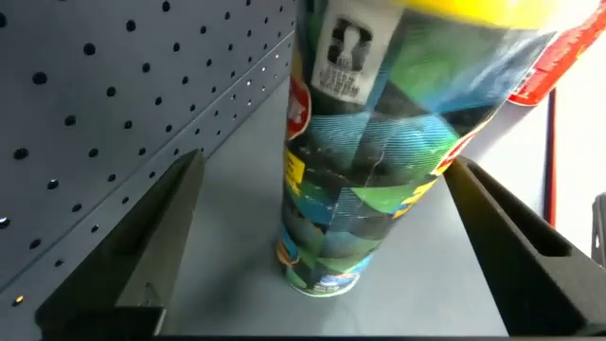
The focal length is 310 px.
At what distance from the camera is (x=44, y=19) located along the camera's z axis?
0.420 feet

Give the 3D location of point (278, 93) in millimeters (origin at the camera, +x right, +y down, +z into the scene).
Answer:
(-29, -93, 352)

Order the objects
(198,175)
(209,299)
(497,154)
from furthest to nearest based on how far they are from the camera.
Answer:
(497,154) > (209,299) > (198,175)

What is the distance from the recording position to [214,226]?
245 mm

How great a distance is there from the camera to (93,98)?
16.2 centimetres

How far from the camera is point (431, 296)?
0.224m

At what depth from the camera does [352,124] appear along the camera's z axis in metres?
0.089

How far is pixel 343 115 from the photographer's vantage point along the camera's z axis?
0.288 ft

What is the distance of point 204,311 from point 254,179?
11.2 centimetres

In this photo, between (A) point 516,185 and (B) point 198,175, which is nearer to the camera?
(B) point 198,175

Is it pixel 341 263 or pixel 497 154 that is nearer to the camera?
pixel 341 263

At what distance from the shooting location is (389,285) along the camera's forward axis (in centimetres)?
22.7

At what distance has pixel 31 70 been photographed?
0.432 feet

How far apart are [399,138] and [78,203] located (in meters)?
0.184

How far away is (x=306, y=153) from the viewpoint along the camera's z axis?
109mm

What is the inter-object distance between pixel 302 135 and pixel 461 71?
0.167ft

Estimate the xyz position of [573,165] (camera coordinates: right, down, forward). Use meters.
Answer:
(0.282, -0.011, 0.326)

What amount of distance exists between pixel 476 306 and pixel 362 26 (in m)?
0.227

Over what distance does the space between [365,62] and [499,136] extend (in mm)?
324

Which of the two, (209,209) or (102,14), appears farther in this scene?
(209,209)

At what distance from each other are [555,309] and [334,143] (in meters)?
0.068

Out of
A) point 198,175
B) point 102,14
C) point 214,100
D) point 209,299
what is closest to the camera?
point 198,175

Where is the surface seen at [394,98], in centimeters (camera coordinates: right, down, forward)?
(2.3, -1.9, 7.8)
